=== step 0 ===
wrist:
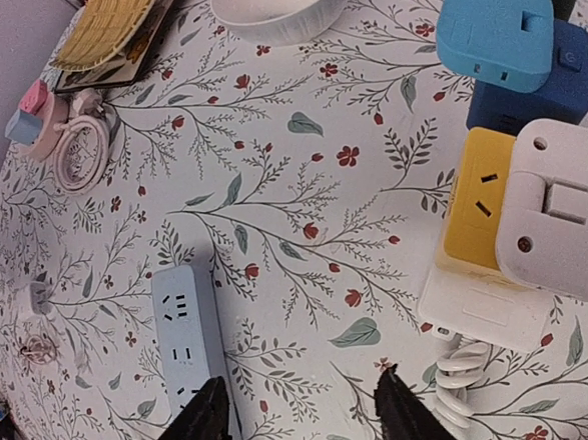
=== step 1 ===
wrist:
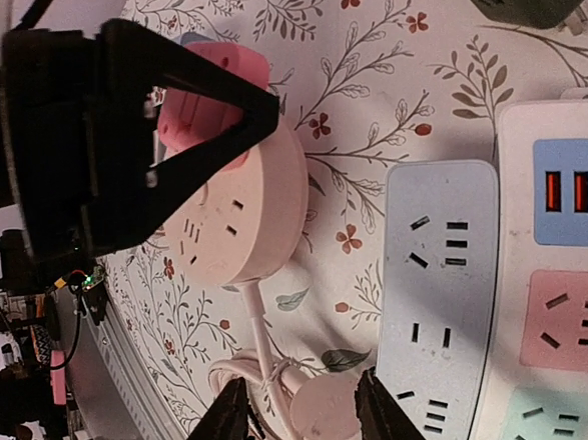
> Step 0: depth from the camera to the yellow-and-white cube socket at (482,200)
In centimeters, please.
12
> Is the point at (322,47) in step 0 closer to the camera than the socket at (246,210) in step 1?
No.
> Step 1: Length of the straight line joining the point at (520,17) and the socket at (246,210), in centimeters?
13
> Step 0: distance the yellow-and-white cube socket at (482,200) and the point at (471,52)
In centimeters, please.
6
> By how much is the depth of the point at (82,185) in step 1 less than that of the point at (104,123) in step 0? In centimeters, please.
27
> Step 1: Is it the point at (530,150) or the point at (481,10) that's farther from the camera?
point at (481,10)
